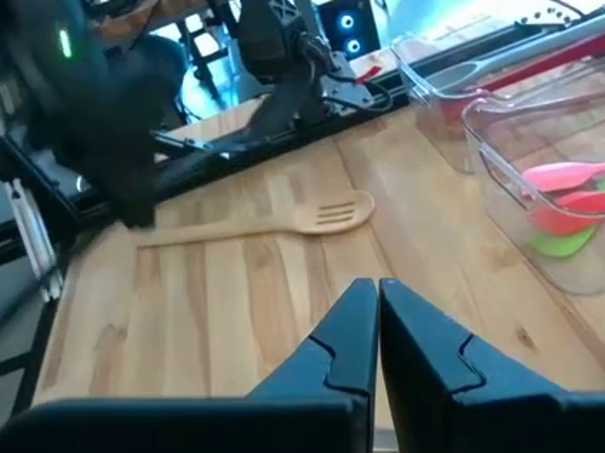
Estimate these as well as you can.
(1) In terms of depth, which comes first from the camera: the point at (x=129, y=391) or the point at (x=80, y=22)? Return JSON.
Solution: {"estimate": "point at (x=80, y=22)"}
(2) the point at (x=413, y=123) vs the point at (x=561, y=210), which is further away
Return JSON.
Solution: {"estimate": "point at (x=413, y=123)"}
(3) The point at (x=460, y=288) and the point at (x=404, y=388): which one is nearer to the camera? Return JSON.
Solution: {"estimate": "point at (x=404, y=388)"}
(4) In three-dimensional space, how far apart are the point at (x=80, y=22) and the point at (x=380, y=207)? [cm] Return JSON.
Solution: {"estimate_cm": 31.7}
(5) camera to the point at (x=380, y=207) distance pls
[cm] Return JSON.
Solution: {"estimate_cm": 49.9}
